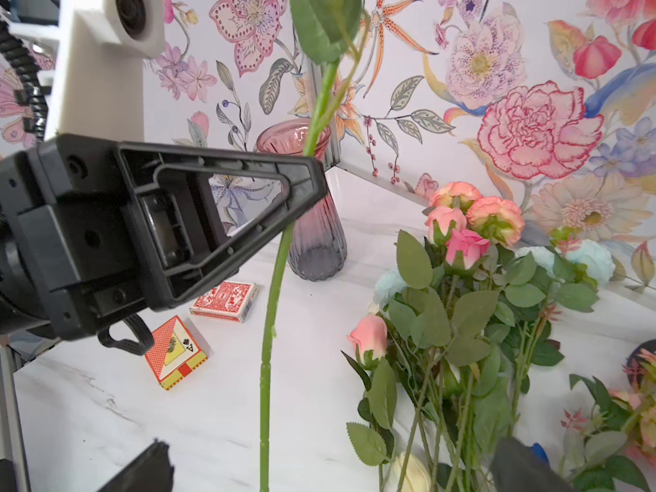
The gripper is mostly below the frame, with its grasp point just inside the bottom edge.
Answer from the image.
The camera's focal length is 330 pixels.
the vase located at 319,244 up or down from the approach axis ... Down
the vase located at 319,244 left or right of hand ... Left
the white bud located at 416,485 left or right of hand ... Right
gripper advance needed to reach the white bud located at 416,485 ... 137 millimetres
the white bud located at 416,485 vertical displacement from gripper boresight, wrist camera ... Down 217 millimetres
